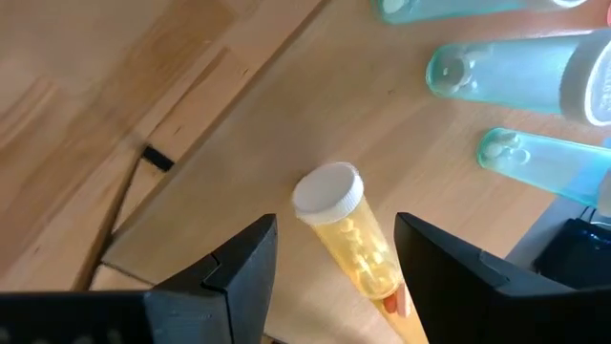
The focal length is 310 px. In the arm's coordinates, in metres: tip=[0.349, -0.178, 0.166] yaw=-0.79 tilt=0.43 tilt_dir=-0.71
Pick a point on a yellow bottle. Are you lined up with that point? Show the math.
Yellow bottle: pixel (352, 232)
Going straight down, the gripper lands at: (341, 225)
Gap right in the image ≈ 0.004 m
Gap up in the image ≈ -0.004 m
Image right, in the arm's axes = (cos(yaw), sin(yaw)) = (cos(-0.79), sin(-0.79)) = (0.704, -0.710)
Image up, in the arm's axes = (-sin(yaw), cos(yaw)) = (0.710, 0.704)
Move = gap right × image right + gap up × image up = 0.004 × (0.704, -0.710) + (-0.004) × (0.710, 0.704) = (0.000, -0.006) m
New position = tip + move = (0.349, -0.178) + (0.000, -0.006) = (0.349, -0.184) m
Length of the move = √(0.000² + (-0.006)²) = 0.006 m
Lined up (within 0.02 m)? 0.006 < 0.02, so yes
